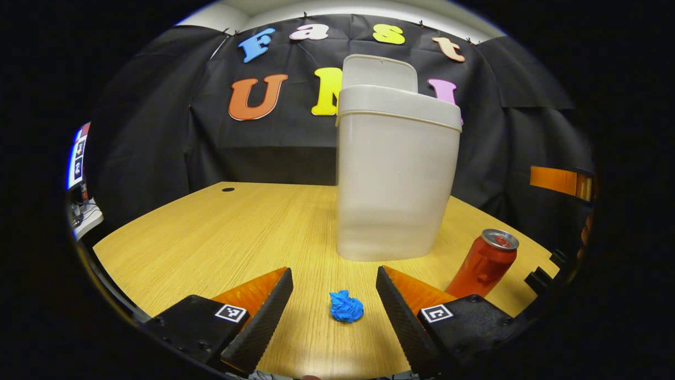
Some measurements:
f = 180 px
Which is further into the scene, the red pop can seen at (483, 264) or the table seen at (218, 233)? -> the table
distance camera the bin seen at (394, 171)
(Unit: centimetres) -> 21.1 centimetres
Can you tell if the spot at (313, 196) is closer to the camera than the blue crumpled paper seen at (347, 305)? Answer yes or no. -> no
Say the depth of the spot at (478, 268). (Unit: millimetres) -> 118 millimetres
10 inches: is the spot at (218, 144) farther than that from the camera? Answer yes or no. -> yes
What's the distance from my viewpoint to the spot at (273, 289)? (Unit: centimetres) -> 10.0 centimetres
